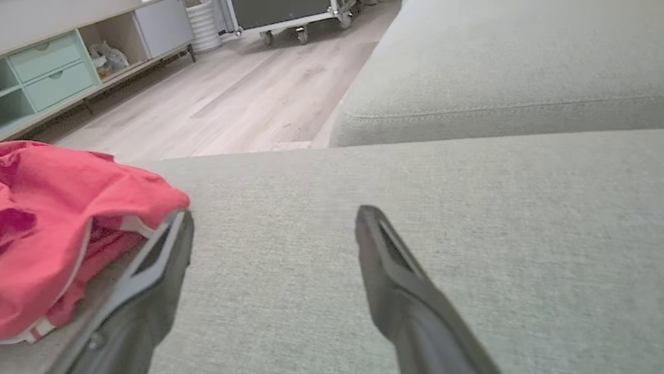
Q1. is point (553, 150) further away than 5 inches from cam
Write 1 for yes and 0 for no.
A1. 1

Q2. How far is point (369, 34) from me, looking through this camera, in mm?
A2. 2393

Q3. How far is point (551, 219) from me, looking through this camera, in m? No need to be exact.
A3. 0.25

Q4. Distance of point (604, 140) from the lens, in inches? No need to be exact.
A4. 13

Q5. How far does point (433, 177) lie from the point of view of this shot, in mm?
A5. 313

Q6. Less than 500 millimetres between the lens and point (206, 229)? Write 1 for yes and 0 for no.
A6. 1

